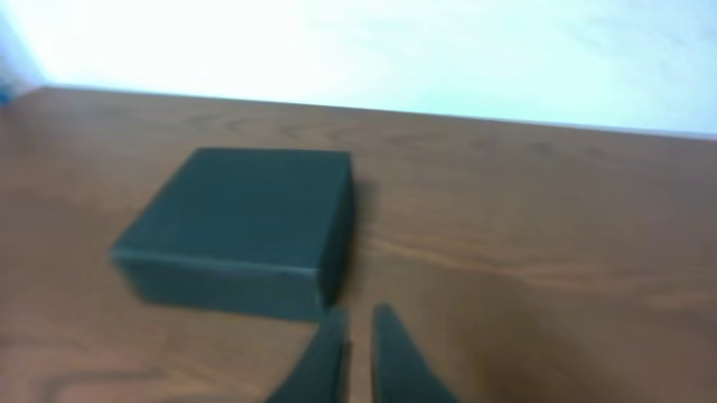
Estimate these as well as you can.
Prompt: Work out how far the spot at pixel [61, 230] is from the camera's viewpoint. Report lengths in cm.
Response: Around 47.9 cm.

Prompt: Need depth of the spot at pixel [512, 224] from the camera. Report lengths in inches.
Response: Around 17.3 in.

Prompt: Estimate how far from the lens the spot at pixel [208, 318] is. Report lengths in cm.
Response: Around 36.6 cm.

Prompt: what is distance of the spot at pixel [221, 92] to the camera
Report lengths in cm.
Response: Around 80.7 cm.

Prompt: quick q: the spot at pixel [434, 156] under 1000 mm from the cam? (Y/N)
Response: Y.

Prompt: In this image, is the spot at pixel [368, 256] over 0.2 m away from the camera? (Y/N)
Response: Y.

